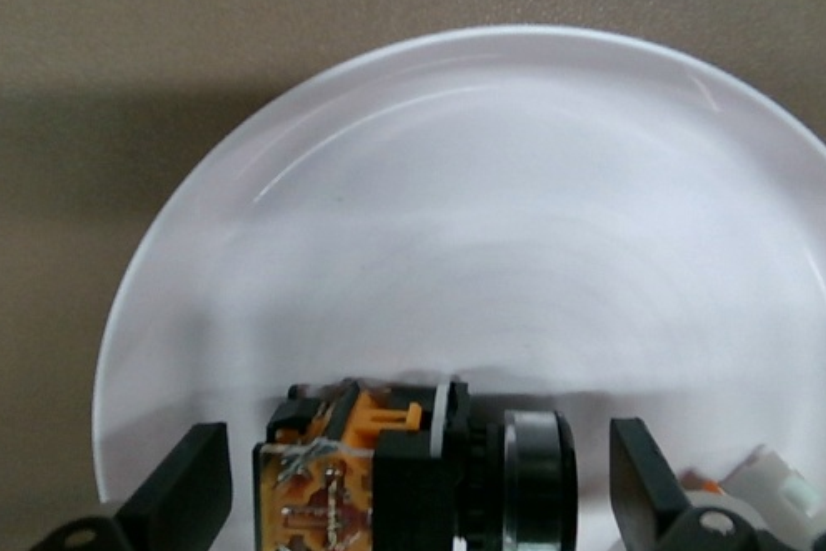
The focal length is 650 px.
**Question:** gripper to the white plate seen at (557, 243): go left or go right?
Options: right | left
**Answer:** right

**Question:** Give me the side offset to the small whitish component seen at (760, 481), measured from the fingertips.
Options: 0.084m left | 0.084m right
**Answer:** 0.084m right

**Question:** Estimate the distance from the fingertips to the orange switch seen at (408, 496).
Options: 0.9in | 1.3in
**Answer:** 1.3in

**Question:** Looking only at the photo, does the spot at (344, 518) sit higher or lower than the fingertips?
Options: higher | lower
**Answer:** lower

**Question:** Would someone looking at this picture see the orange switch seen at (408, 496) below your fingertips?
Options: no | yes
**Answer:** yes

